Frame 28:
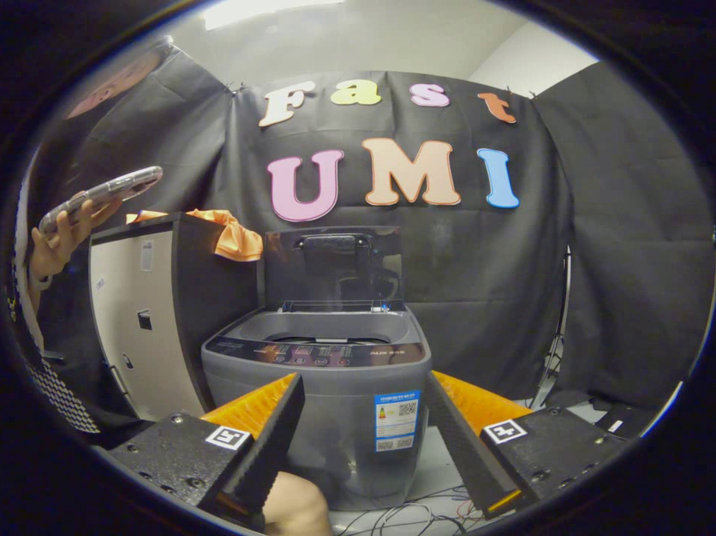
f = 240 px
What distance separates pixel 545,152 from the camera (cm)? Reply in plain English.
From the lens, pixel 545,152 is about 72.3cm away.
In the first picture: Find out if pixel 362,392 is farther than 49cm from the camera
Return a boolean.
false
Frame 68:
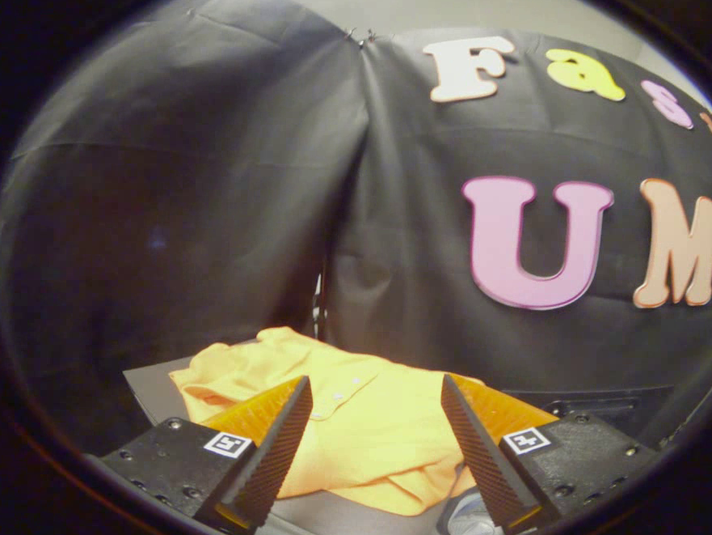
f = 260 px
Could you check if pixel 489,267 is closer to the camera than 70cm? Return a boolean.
true
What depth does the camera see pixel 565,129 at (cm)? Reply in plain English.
From where the picture was taken, pixel 565,129 is about 34.9cm away.
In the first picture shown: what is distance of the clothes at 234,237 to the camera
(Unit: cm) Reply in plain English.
The picture puts the clothes at 234,237 at a depth of 45.1cm.
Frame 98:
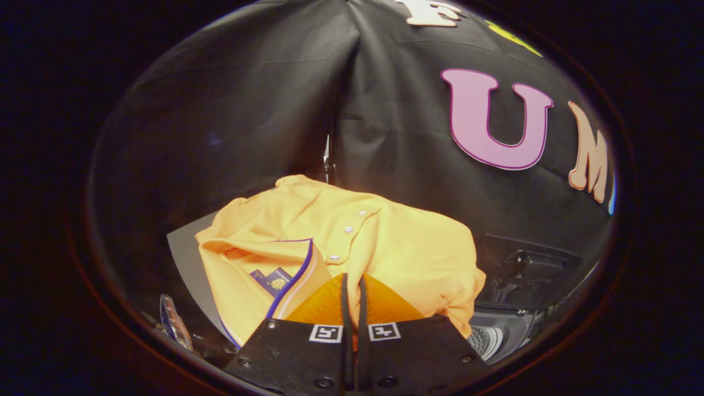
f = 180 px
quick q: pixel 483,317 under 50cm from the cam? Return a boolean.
true
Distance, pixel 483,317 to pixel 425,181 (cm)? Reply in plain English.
The real-world distance between pixel 483,317 and pixel 425,181 is approximately 45.7cm.
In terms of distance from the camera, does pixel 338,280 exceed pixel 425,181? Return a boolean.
false
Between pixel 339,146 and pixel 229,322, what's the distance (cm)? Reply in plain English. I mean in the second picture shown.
The straight-line distance between pixel 339,146 and pixel 229,322 is 50.0cm.
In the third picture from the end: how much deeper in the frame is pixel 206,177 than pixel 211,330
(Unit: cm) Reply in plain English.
Relative to the camera, pixel 206,177 is deeper than pixel 211,330 by 44.2cm.
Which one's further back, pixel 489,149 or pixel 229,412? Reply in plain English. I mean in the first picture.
Checking pixel 489,149 against pixel 229,412, the farther from the camera turns out to be pixel 489,149.
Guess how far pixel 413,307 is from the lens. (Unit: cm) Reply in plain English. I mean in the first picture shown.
The camera depth at pixel 413,307 is 80.4cm.
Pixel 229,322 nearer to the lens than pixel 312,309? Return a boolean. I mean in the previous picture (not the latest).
true
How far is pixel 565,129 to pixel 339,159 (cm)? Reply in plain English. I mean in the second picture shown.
The distance separating pixel 565,129 and pixel 339,159 is roughly 52.7cm.
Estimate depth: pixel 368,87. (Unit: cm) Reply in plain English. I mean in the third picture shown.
The estimated depth of pixel 368,87 from the camera is 41.7cm.
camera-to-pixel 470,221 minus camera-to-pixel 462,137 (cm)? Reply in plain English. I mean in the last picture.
Behind pixel 462,137, at a greater camera distance, sits pixel 470,221, by 8.0cm.
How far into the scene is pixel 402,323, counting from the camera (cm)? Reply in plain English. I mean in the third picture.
From the look of it, pixel 402,323 is 6.4cm from the camera.
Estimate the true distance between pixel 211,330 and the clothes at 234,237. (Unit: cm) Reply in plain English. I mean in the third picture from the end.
The 3D distance between pixel 211,330 and the clothes at 234,237 comes to 21.5cm.
